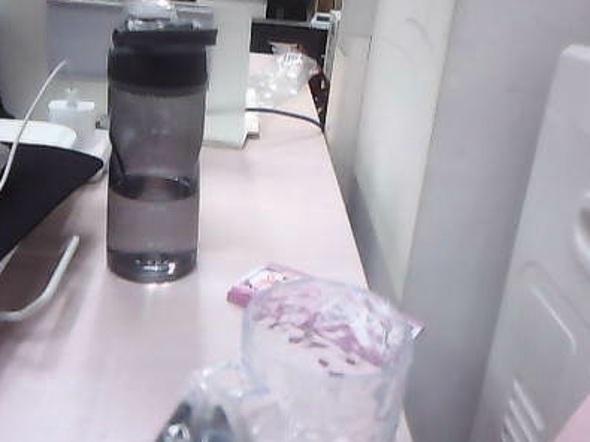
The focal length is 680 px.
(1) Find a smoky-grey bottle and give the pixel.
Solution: (x=156, y=153)
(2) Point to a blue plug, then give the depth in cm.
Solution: I can't spot any blue plug.
